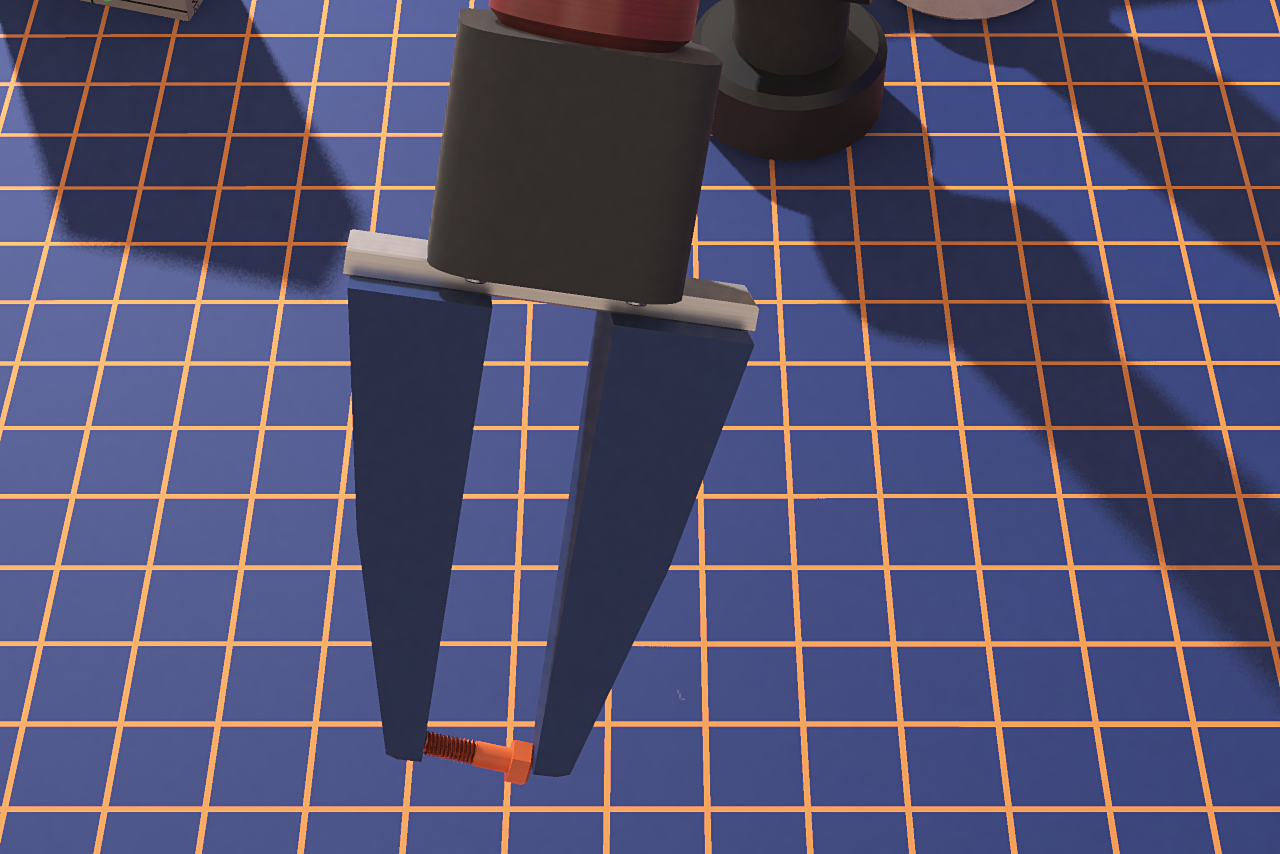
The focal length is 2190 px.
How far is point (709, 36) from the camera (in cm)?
91.0
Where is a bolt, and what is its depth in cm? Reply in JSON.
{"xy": [484, 755], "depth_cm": 50.5}
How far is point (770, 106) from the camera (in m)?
0.886
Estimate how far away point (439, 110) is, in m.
0.933
